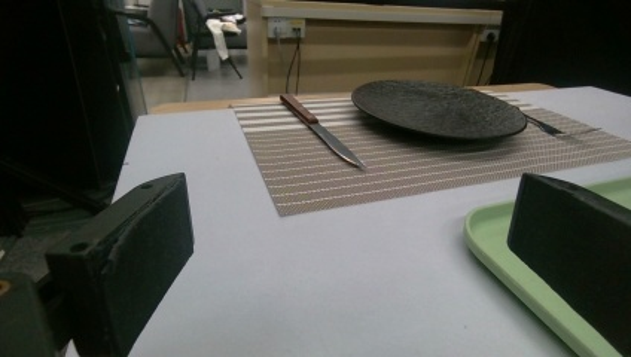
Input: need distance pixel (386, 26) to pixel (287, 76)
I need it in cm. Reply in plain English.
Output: The distance of pixel (386, 26) from pixel (287, 76) is about 57.1 centimeters.
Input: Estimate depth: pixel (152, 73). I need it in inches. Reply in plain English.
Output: Along the camera's viewing axis, pixel (152, 73) is 123.5 inches out.
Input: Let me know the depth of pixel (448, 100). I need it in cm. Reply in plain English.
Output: Looking through the camera, pixel (448, 100) is about 45.8 centimeters away.
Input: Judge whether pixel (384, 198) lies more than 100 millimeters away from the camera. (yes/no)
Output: Yes.
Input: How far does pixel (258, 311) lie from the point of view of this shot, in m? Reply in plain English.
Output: Pixel (258, 311) has a depth from the camera of 0.167 meters.
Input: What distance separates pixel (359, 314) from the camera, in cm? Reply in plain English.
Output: The z-distance from the camera to pixel (359, 314) is 16.9 centimeters.
